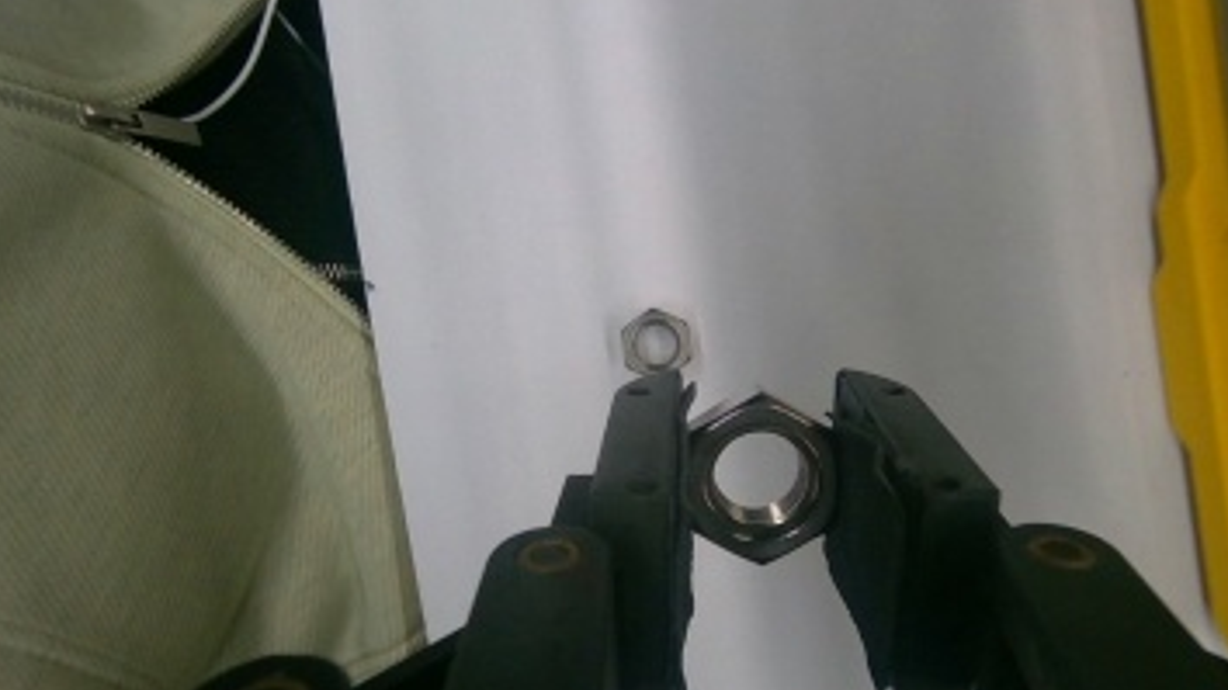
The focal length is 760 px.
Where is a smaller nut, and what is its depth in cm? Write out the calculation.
Location: (660, 338)
Edges: (621, 344), (690, 336)
Apparent span = sqrt((690 - 621)**2 + (344 - 336)**2) = 69 px
Real span ~ 2.2 cm
Distance from the camera = focal length * real span / apparent span = 760 * 2.2 / 69 = 24.2 cm
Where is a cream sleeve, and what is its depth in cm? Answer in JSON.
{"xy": [130, 400], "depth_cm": 22.7}
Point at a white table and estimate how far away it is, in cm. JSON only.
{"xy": [740, 140], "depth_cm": 24.3}
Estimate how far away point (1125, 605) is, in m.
0.063
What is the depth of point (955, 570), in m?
0.076
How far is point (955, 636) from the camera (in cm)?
7.8
